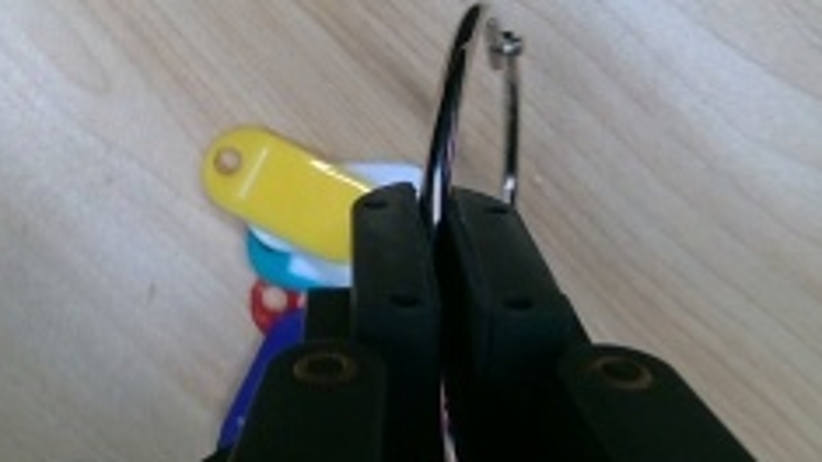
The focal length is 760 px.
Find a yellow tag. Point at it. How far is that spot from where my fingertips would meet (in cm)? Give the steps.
Where the fingertips would meet: pixel (426, 268), depth ≈ 11.2 cm
Yellow tag: pixel (267, 180), depth ≈ 18.4 cm
Forward = object depth − fingertip depth = 18.4 − 11.2 = 7.2 cm
Right of the fingertips ≈ -3.3 cm
Down from the fingertips ≈ -1.7 cm
Straight-line distance = √(forward² + right² + down²) = √(7.2² + (-3.3)² + (-1.7)²) = 8.1 cm
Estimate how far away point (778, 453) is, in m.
0.21
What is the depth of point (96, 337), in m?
0.20
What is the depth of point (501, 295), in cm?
8.0
